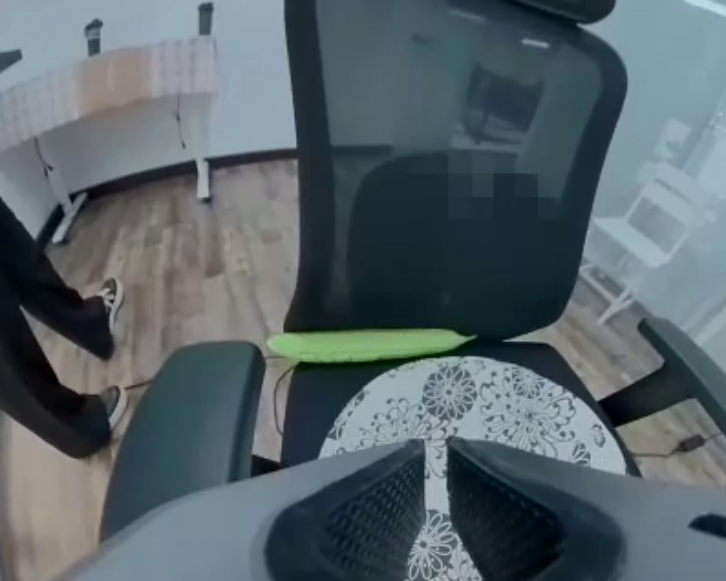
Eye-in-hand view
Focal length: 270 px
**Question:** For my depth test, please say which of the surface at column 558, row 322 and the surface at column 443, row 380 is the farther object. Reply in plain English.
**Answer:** The surface at column 558, row 322, by depth.

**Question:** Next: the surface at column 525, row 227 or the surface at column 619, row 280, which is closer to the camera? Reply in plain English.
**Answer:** The surface at column 525, row 227 is in front.

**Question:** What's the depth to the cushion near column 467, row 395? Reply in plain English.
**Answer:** 359 mm.

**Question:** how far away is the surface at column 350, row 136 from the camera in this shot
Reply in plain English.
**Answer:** 302 mm from the camera.

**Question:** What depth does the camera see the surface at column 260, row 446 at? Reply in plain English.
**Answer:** Around 708 mm.

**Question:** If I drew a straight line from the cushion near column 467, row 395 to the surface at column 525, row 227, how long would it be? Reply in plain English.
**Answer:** The distance is about 265 mm.

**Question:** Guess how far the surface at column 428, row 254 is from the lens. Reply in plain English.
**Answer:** About 366 mm from the camera.

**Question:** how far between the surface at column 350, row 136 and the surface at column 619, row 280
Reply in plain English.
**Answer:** About 1969 mm, straight-line.

